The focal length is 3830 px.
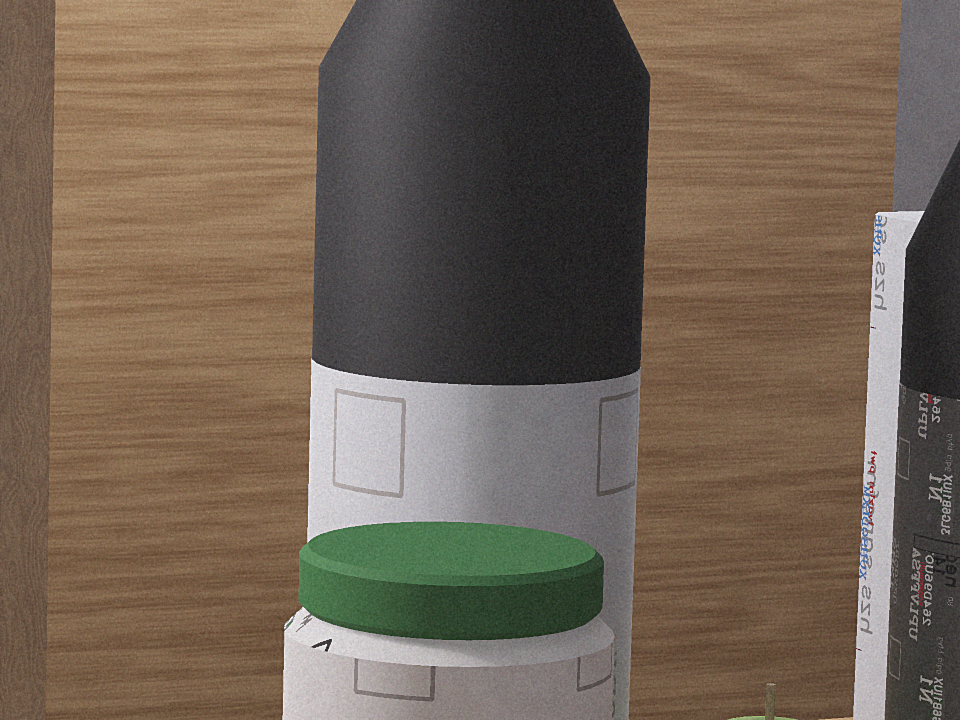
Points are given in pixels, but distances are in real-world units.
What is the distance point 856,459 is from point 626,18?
1.190 feet

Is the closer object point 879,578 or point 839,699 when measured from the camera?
point 879,578

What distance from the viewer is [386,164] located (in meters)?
0.981

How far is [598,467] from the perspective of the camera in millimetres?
998

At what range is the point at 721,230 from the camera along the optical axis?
2.623m

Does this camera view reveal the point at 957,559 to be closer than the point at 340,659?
No

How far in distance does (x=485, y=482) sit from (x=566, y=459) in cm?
2.3

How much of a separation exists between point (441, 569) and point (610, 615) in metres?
0.143

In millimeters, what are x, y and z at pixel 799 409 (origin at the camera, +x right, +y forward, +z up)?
(223, 2667, -34)

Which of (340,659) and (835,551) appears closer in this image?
(340,659)

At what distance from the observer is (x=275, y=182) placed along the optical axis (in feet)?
8.160

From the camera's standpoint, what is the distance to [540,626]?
2.872 feet

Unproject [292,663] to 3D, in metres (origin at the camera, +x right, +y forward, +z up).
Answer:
(-0.044, 0.892, -0.071)

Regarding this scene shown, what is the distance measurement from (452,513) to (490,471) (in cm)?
1.5

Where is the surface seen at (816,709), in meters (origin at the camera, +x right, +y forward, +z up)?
(0.238, 2.706, -0.247)

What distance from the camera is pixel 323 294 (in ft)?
3.298

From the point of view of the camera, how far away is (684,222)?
2.611 meters

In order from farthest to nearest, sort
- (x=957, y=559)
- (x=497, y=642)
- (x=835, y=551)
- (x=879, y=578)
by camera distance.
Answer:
(x=835, y=551) > (x=879, y=578) > (x=957, y=559) > (x=497, y=642)

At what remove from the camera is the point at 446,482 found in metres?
0.985

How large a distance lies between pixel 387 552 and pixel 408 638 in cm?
2.9

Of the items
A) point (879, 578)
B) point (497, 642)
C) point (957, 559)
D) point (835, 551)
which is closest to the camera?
point (497, 642)

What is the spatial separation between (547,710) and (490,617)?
0.085 ft

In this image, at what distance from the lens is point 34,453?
8.138 ft
